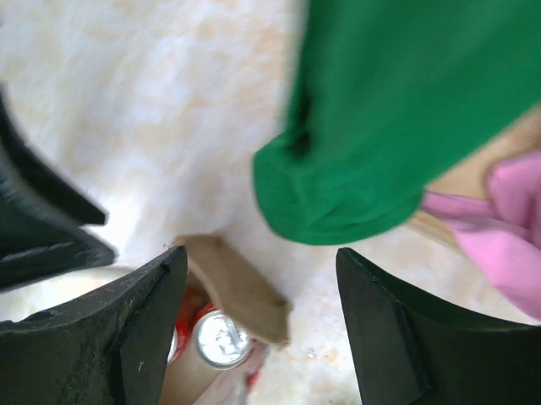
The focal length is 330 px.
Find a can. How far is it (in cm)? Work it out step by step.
Pixel: (224, 345)
Opposite edges: (197, 323), (243, 361)
Apparent size = √((243 − 197)² + (361 − 323)²) = 60 px
Real size ≈ 5.5 cm
Depth = focal length × real size ÷ apparent size = 330 × 5.5 ÷ 60 = 30.2 cm
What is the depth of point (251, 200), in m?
0.43
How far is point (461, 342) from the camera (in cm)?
5.4
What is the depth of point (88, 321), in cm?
7.1
